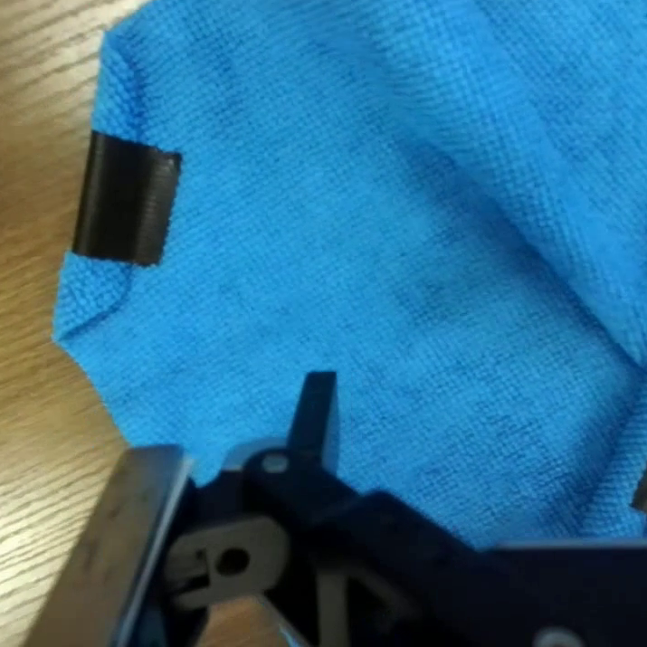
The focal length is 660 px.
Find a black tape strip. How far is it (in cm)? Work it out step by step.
Position in the image: (133, 170)
Endpoints: (114, 260), (137, 143)
Span in pixels = sqrt((137 - 114)^2 + (260 - 143)^2) = 119 px
True span: about 3.2 cm
Depth = focal length * true span / span in pixels = 660 * 3.2 / 119 = 17.7 cm
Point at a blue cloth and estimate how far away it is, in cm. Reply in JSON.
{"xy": [531, 195], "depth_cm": 17.1}
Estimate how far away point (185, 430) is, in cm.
19.1
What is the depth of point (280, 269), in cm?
18.3
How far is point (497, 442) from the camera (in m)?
0.194
